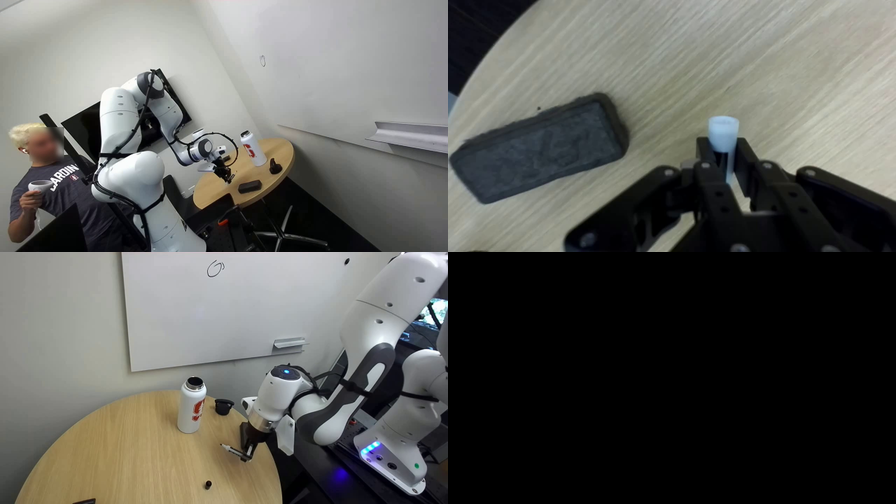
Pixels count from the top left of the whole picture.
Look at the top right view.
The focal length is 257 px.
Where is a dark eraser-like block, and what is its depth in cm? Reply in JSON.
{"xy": [539, 148], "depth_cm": 18.5}
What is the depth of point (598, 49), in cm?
18.9
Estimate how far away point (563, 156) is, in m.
0.187
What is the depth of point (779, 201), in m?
0.095
